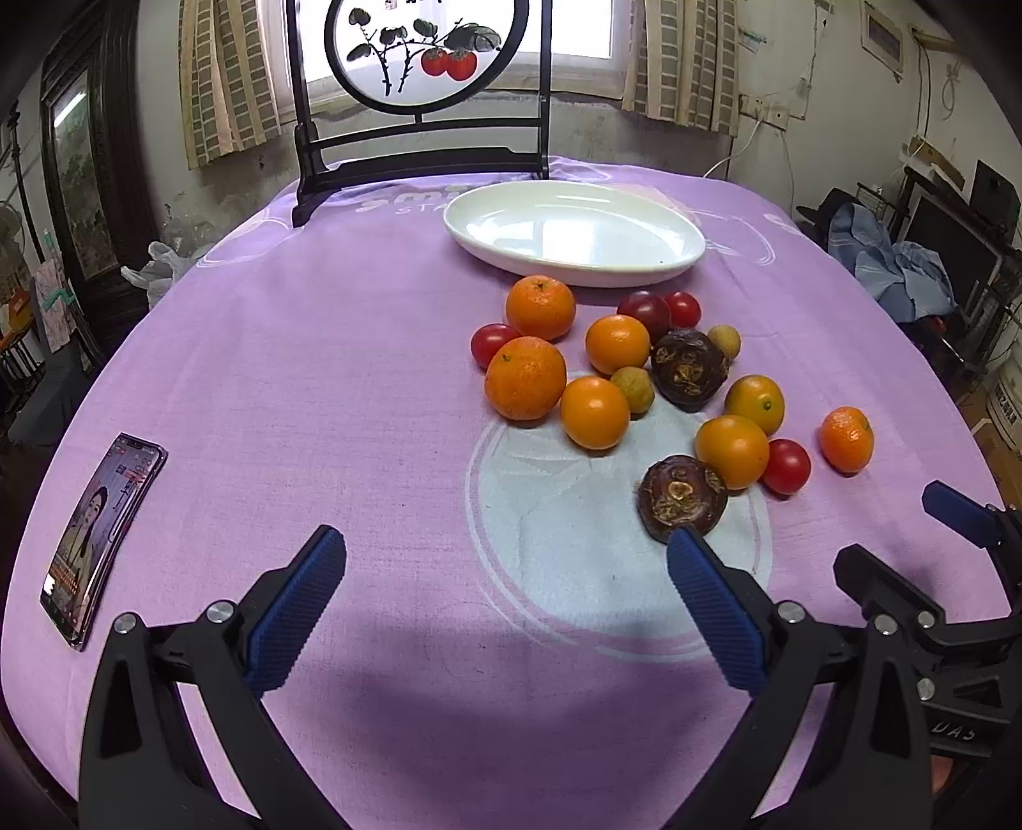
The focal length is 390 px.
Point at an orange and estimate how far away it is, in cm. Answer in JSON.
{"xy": [527, 376], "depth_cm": 19.1}
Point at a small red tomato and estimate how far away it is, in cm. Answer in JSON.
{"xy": [789, 465], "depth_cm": 16.3}
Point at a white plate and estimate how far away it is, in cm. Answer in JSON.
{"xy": [573, 232], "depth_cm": 37.2}
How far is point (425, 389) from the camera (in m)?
0.228
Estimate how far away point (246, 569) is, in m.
0.151
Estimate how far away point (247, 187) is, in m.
0.927
